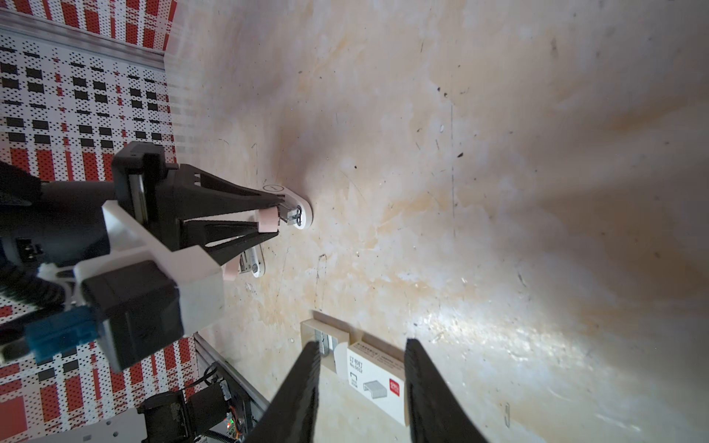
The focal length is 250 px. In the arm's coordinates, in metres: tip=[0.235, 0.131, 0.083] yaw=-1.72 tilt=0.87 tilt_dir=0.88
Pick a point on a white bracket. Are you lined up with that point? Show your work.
White bracket: at (191, 276)
Where the gripper would land if it went straight down: (356, 358)
Gap right in the image: about -0.063 m
Gap up in the image: about 0.024 m
Image right, in the arm's axes = (cos(yaw), sin(yaw)) = (cos(-1.72), sin(-1.72)) = (-0.149, -0.989)
Image up, in the arm's axes = (-sin(yaw), cos(yaw)) = (0.989, -0.149)
Move = gap right * image right + gap up * image up = -0.063 * (-0.149, -0.989) + 0.024 * (0.989, -0.149) = (0.033, 0.059) m
Target = tip + move = (0.235, 0.131) + (0.033, 0.059) = (0.268, 0.190) m
Distance to move = sqrt(0.033^2 + 0.059^2) = 0.068 m
Lined up (within 0.02 m)? 0.068 >= 0.02, so no
